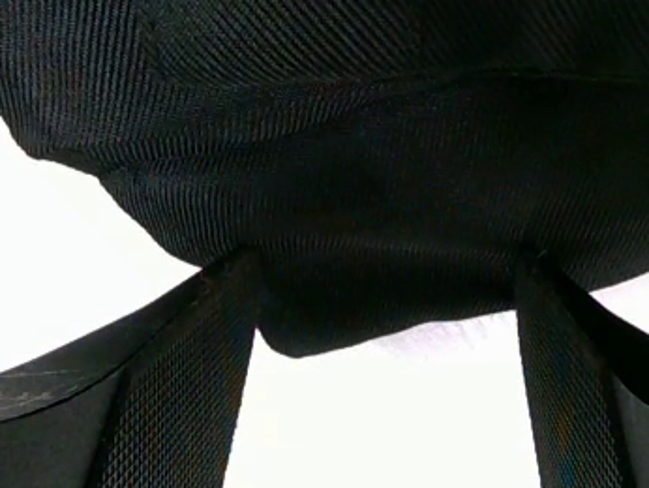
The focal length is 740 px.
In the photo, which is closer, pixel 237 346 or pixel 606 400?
pixel 606 400

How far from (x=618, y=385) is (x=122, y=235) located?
0.368 ft

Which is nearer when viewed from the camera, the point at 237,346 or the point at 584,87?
the point at 584,87

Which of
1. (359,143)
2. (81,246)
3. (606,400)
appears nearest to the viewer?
(606,400)

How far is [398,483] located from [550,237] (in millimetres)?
99

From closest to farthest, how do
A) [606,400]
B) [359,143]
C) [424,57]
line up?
[606,400] < [424,57] < [359,143]

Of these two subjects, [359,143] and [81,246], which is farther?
[81,246]

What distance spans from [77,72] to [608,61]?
78 millimetres

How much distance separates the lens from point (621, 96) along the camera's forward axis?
111mm

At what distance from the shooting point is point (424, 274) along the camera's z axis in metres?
0.151

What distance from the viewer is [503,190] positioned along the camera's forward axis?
12.8 centimetres

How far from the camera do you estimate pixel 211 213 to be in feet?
0.450

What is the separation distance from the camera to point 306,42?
0.102 meters

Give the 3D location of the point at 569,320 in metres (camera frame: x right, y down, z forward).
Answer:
(0.034, 0.011, 0.102)

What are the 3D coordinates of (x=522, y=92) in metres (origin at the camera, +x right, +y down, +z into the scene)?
(0.031, -0.024, 0.112)

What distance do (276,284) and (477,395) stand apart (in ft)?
0.192

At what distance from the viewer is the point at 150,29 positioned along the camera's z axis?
4.14 inches

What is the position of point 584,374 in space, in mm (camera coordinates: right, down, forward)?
(32, 16, 88)

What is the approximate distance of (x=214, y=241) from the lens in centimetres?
14.2

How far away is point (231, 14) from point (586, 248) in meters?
0.080

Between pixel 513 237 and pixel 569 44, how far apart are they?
0.048m

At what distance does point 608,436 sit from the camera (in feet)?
0.252

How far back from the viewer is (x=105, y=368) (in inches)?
3.54
